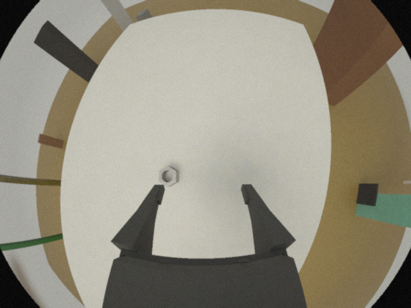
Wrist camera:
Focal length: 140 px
The distance separating the nut at [163, 176] and pixel [166, 123] is roughly 0.082 meters.
Comparing pixel [107, 145] and pixel [187, 195], the smaller distance from the camera belongs to pixel [187, 195].
In this image, the depth of the nut at [163, 176] is roughly 0.190 meters.
Of pixel [128, 163] and pixel [170, 241], the camera is farther from pixel [128, 163].
Pixel [166, 123] lies at roughly 0.211 meters from the camera.
